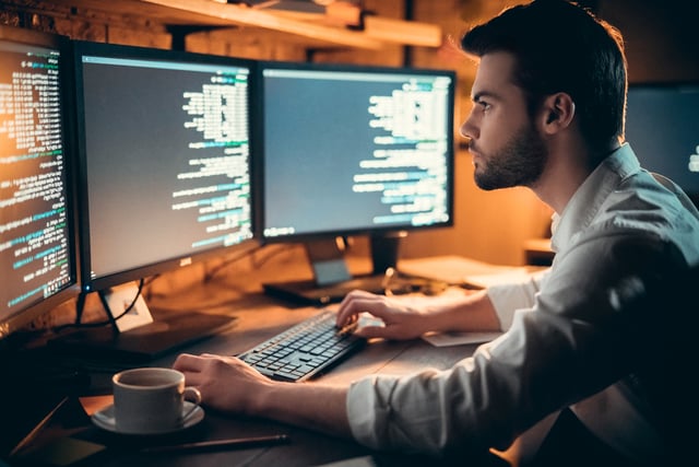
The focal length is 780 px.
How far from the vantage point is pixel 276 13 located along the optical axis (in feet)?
5.78

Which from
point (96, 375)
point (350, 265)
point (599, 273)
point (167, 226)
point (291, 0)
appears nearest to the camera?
point (599, 273)

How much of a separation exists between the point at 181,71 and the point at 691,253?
3.09ft

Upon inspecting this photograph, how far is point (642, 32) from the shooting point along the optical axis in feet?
7.55

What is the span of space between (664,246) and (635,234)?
0.15 feet

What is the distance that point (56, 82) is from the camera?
1.20m

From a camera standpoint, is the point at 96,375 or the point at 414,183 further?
the point at 414,183

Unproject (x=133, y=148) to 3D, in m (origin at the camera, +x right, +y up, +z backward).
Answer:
(-0.38, 0.15, -1.39)

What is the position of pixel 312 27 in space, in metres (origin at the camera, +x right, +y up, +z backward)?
(-0.09, 0.50, -1.91)

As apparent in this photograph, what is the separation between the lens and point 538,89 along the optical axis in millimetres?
1245

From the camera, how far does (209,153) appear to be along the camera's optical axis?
157 centimetres

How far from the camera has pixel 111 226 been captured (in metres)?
1.36

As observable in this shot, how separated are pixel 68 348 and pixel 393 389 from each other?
24.2 inches

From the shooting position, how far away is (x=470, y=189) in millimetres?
2592

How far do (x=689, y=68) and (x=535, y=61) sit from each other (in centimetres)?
121

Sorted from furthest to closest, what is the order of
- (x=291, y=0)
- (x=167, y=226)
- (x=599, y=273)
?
(x=291, y=0)
(x=167, y=226)
(x=599, y=273)

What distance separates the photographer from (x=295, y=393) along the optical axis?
1076mm

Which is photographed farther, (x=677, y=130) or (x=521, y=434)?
(x=677, y=130)

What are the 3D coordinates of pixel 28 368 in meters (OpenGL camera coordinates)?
(-0.48, -0.20, -1.18)

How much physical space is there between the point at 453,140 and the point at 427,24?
0.67 metres

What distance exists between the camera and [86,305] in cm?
157

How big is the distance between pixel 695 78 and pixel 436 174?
33.0 inches

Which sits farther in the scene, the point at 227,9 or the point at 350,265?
the point at 350,265
